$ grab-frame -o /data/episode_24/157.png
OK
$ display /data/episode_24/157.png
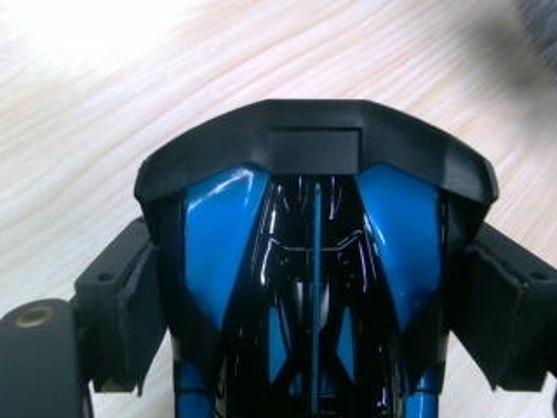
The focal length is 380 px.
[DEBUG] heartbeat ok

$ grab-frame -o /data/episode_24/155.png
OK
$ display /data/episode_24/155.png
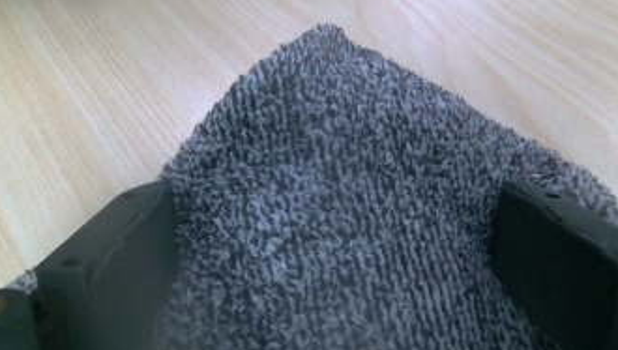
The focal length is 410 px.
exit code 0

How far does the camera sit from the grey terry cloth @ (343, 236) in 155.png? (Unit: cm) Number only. 8.3
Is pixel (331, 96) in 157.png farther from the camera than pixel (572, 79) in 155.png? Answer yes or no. Yes
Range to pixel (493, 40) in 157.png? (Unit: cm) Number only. 25.9
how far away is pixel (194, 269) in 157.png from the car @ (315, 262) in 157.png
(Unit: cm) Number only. 2.5
